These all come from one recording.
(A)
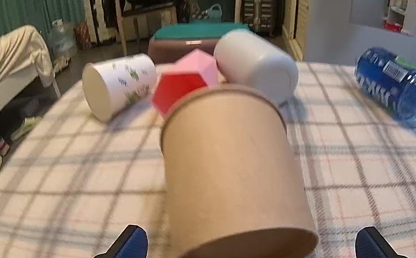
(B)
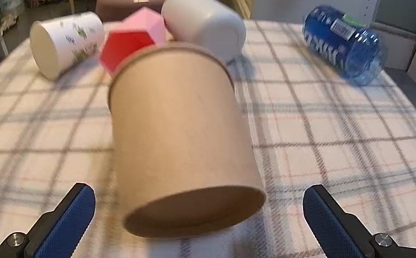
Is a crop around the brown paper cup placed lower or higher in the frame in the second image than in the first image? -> higher
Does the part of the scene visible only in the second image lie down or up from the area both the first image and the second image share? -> down
